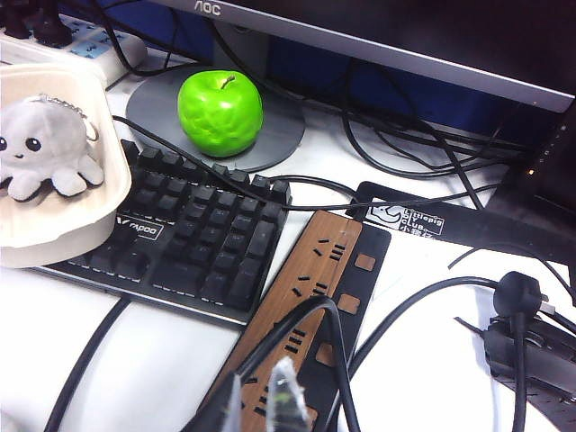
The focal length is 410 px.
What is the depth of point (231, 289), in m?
0.28
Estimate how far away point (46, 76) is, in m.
0.34
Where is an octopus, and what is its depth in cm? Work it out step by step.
Pixel: (45, 146)
Edges: (43, 95), (52, 185)
Span in pixels = sqrt((52 - 43)^2 + (185 - 95)^2) = 90 px
Real span ≈ 6.3 cm
Depth = focal length * real span / span in pixels = 410 * 6.3 / 90 = 28.7 cm
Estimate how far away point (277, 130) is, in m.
0.47
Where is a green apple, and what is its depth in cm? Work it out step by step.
Pixel: (220, 116)
Edges: (220, 70), (220, 157)
Span in pixels = 157 - 70 = 87 px
Real span ≈ 8.1 cm
Depth = focal length * real span / span in pixels = 410 * 8.1 / 87 = 38.2 cm
